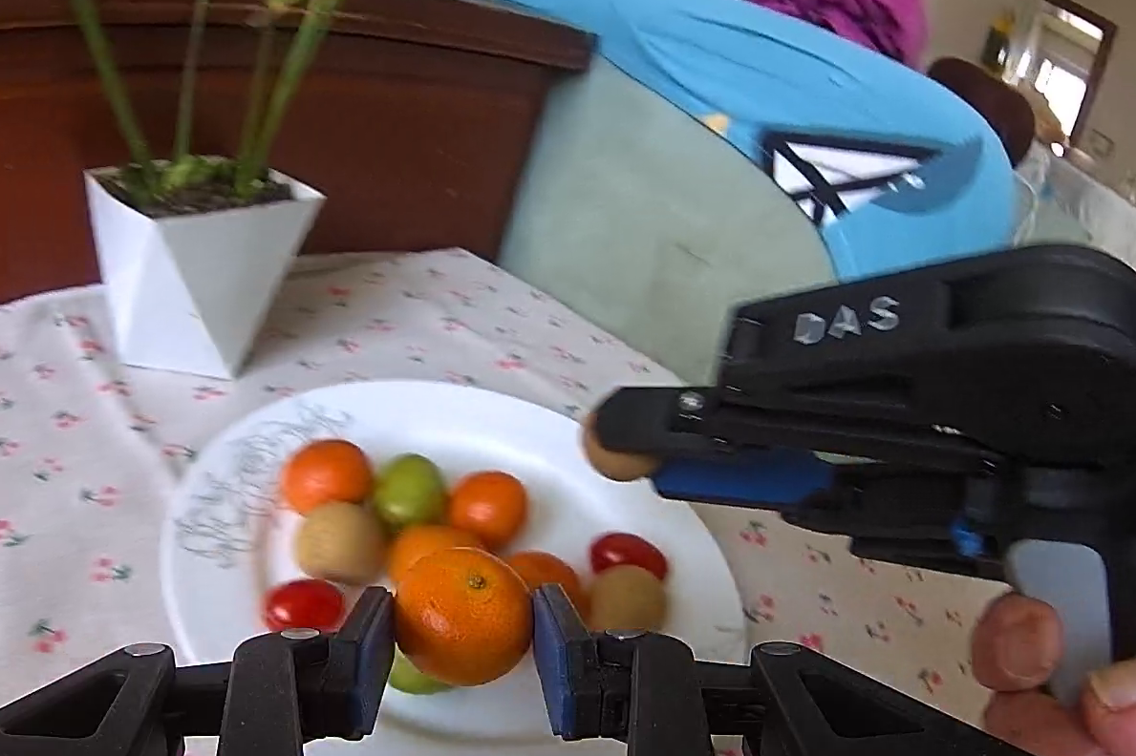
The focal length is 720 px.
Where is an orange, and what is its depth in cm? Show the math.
Pixel: (332, 472)
Edges: (280, 486), (369, 464)
Size in the image = sqrt((369 - 280)^2 + (486 - 464)^2) = 92 px
True size: about 3.1 cm
Depth = focal length * true size / size in the image = 720 * 3.1 / 92 = 24.3 cm
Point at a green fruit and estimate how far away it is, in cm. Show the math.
Pixel: (411, 489)
Edges: (372, 497), (445, 483)
Size in the image = sqrt((445 - 372)^2 + (497 - 483)^2) = 74 px
True size: about 2.6 cm
Depth = focal length * true size / size in the image = 720 * 2.6 / 74 = 25.3 cm
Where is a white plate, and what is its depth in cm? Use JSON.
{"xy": [459, 743], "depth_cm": 18.8}
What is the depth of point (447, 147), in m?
0.439
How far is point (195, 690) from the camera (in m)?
0.090
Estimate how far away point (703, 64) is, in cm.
38.7
